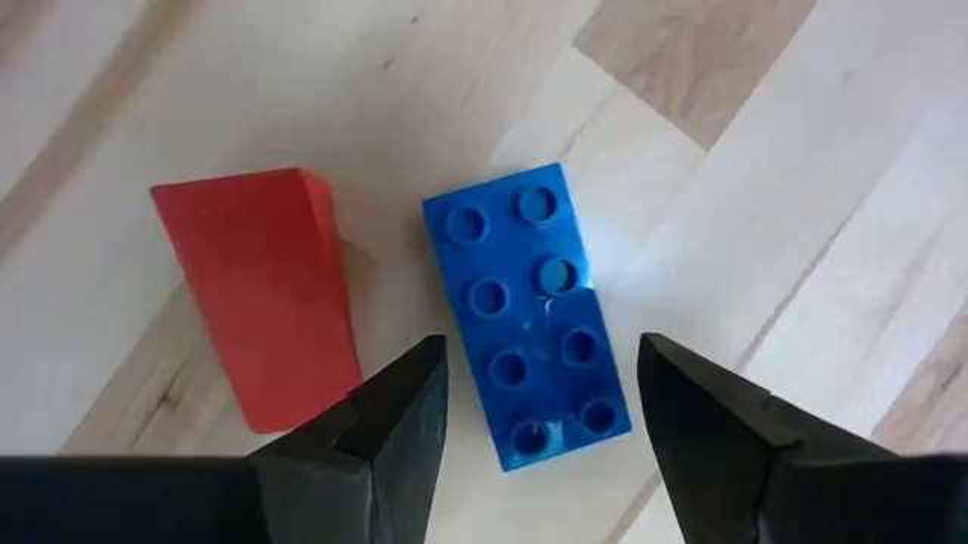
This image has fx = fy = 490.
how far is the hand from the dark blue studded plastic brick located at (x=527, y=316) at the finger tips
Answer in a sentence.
The Euclidean distance from the gripper fingertips to the dark blue studded plastic brick located at (x=527, y=316) is 1.0 cm.
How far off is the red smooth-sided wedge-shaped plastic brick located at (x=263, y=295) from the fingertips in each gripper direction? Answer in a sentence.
The TCP reaches the red smooth-sided wedge-shaped plastic brick located at (x=263, y=295) after a tool-frame translation of 5.9 cm to the left, 1.5 cm up and 0.0 cm back.
